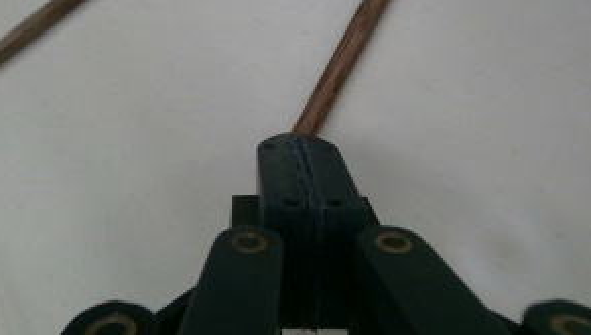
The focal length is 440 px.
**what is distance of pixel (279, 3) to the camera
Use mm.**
That's 128 mm.

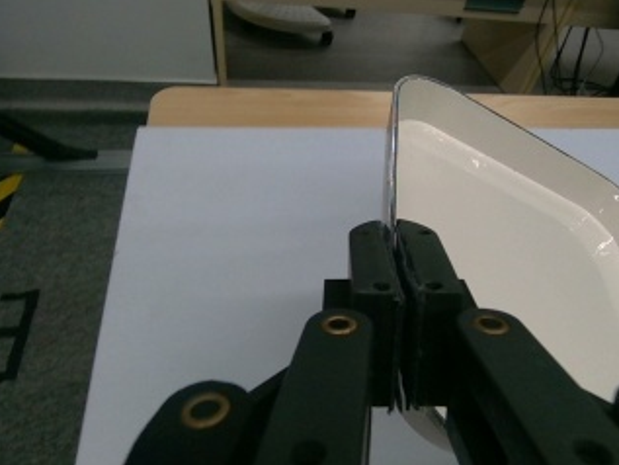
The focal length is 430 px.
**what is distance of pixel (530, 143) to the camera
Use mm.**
That's 230 mm.

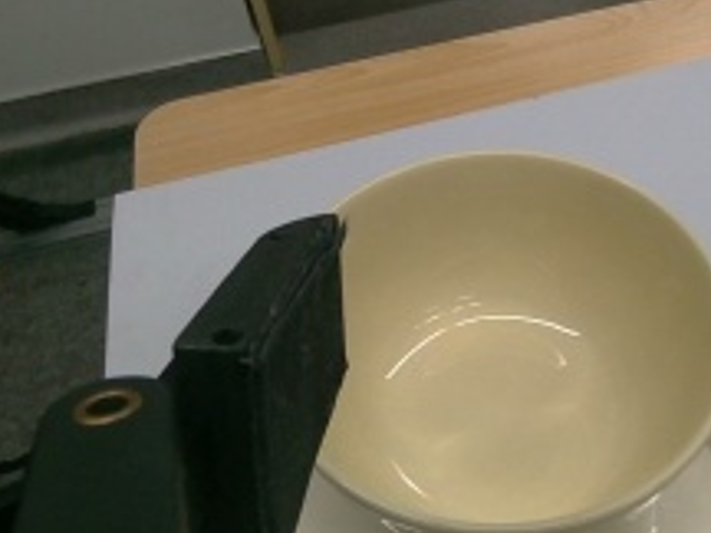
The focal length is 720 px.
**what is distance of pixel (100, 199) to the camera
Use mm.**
That's 1304 mm.

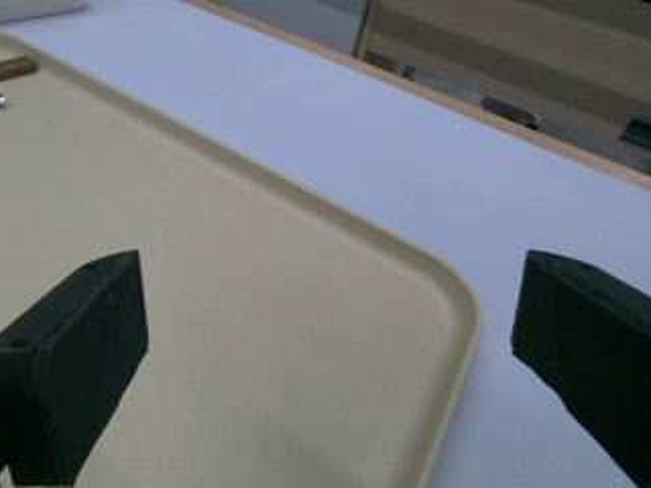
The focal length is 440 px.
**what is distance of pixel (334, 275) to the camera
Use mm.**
That's 208 mm.

